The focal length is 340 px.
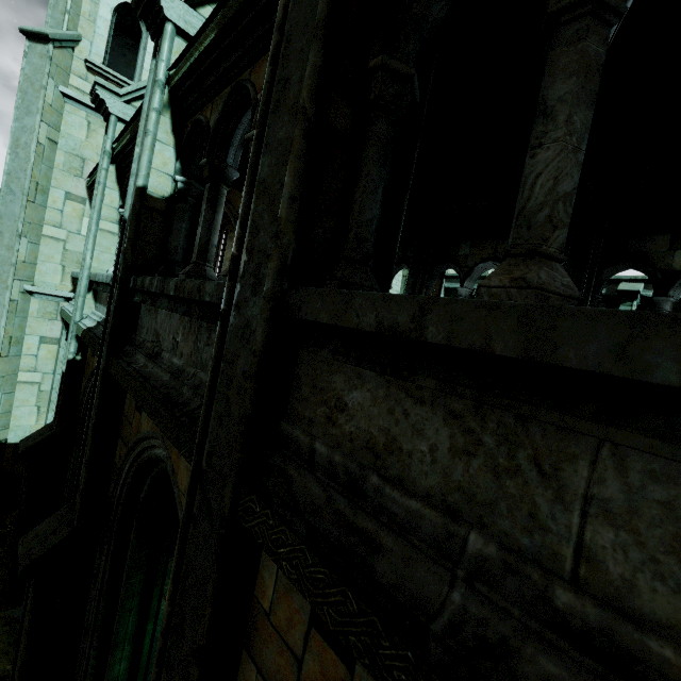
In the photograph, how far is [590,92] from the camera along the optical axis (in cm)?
118

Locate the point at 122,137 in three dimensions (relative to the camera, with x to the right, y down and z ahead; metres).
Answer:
(-3.65, -3.40, 5.72)

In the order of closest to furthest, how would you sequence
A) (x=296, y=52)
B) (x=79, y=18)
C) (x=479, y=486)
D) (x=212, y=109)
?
(x=479, y=486) < (x=296, y=52) < (x=212, y=109) < (x=79, y=18)

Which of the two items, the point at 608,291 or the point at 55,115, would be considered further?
the point at 608,291

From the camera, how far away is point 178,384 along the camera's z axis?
8.84ft

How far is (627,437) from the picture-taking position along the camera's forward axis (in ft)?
2.46

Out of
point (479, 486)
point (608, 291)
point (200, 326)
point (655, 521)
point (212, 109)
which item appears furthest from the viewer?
point (608, 291)

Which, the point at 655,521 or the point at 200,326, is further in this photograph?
the point at 200,326

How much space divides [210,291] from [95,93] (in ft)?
20.7

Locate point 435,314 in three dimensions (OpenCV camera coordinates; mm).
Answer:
(297, -81, 1062)

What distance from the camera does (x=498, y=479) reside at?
1019mm

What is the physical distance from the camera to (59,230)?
8.46m

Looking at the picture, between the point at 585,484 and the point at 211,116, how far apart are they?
4.27 metres

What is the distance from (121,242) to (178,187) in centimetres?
96

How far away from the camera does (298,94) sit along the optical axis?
64.8 inches

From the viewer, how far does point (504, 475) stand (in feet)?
3.31

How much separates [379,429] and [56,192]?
1070 cm

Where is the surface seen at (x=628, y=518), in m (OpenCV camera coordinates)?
(0.68, 0.42, 0.81)

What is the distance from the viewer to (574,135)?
3.85 feet

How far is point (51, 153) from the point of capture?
8.09 m

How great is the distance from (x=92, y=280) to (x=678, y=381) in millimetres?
7489

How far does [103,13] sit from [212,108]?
342 inches
